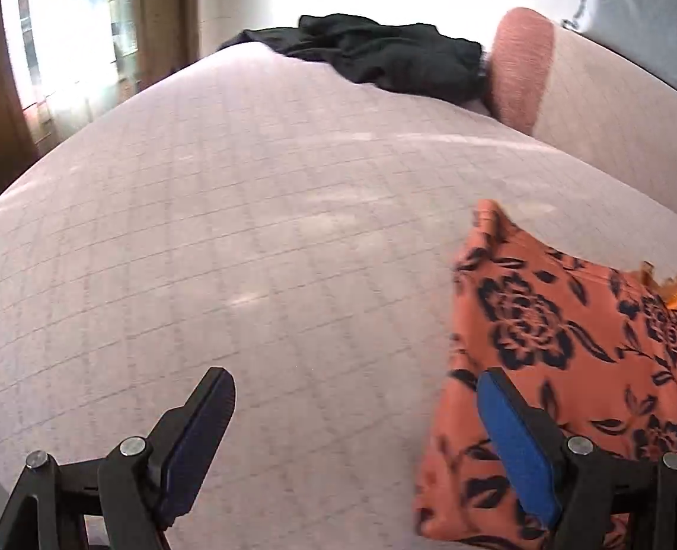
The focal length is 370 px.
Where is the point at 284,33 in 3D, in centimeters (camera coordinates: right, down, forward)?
(-11.6, -49.9, 62.7)

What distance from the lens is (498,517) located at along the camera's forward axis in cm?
13.4

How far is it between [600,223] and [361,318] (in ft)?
1.15

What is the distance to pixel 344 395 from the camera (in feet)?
0.65

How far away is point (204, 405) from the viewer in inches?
3.46

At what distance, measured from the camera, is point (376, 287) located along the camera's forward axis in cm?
25.8

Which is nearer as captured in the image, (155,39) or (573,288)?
(573,288)

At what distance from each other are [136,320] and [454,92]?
527 millimetres

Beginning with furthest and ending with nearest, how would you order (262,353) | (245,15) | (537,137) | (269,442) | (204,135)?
(245,15), (537,137), (204,135), (262,353), (269,442)

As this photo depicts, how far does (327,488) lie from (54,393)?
18.0 cm

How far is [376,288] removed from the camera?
0.846 ft

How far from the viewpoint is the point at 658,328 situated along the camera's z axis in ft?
0.74

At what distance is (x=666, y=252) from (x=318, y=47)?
673mm

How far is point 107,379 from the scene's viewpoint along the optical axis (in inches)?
7.26

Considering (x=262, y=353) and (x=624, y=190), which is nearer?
(x=262, y=353)

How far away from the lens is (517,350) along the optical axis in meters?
0.20

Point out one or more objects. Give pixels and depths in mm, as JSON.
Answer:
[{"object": "bed cover", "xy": [213, 235], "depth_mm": 274}, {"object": "black cloth", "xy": [385, 51], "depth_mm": 481}, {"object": "quilted pink bed", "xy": [177, 235], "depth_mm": 270}]

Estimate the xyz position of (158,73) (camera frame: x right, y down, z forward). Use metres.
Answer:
(-0.519, -0.570, 0.828)
